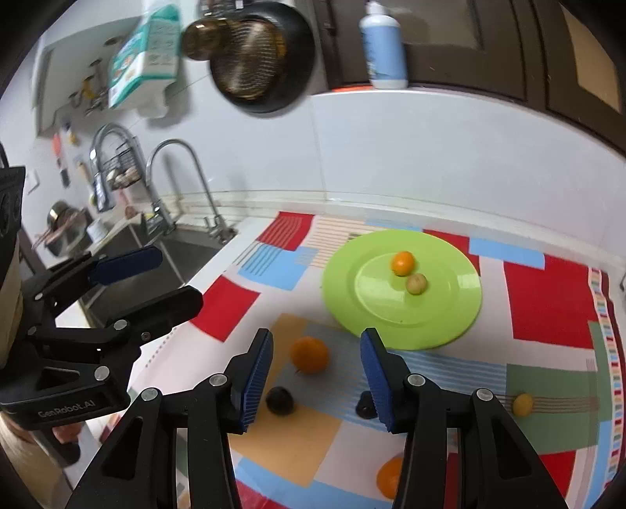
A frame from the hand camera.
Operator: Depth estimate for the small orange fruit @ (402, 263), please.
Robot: 31.1 cm
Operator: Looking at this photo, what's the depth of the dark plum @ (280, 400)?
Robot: 20.2 cm
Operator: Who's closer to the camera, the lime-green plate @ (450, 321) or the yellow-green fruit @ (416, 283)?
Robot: the lime-green plate
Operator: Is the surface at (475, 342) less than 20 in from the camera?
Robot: yes
